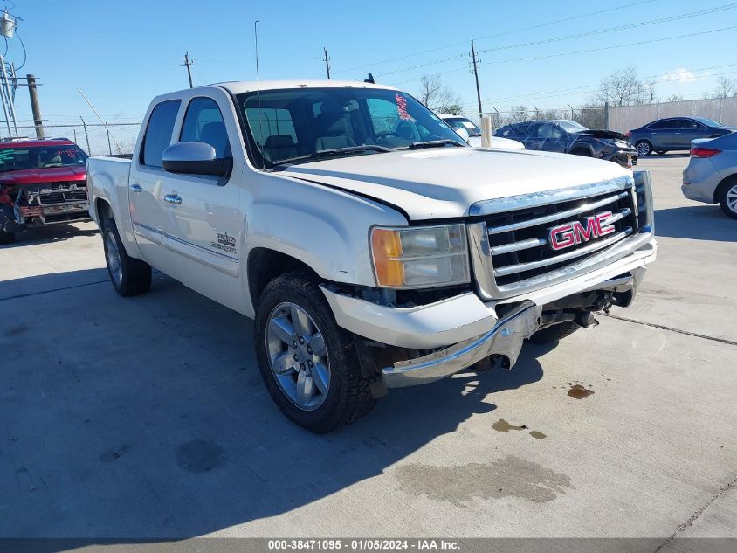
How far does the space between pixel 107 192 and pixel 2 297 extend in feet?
6.16

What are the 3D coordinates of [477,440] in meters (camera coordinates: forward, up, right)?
(3.20, -0.87, 0.57)

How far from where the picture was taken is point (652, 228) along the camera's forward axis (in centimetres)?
371

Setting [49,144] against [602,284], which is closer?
[602,284]

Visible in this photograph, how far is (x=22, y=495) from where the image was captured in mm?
2903

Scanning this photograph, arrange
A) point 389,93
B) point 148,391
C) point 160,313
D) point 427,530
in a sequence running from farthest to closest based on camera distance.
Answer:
point 160,313, point 389,93, point 148,391, point 427,530

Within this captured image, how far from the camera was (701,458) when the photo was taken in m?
2.92

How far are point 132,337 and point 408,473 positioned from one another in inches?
122

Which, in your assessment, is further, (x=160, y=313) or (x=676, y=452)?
(x=160, y=313)

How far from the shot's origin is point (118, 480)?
3.00 metres

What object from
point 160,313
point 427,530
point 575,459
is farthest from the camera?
point 160,313

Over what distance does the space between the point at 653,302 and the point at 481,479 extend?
10.2ft

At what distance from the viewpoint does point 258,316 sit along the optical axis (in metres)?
3.48

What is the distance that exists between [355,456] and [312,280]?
0.93m

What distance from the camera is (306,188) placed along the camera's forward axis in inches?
123

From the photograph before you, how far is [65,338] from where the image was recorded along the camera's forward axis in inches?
203

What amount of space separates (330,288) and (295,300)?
32 cm

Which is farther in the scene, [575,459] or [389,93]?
[389,93]

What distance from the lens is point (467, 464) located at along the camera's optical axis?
9.79 feet

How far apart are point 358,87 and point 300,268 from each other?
6.09ft

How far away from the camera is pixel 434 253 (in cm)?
271

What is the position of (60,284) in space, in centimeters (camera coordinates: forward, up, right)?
(713, -9, -362)

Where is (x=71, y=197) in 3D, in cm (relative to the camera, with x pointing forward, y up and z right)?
(1044, 135, -512)
